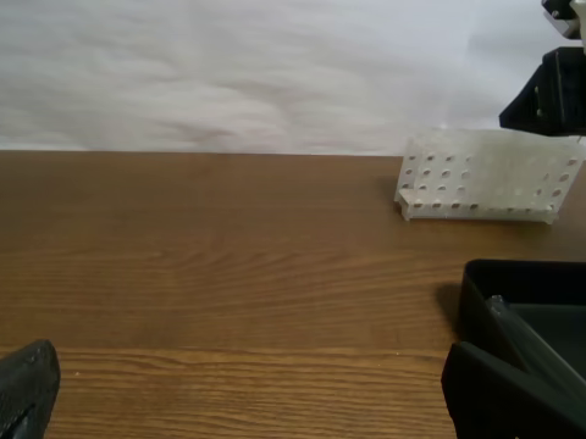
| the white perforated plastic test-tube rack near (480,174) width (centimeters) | 10.2 |
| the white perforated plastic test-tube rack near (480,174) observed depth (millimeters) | 441 |
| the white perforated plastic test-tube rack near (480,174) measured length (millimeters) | 188 |
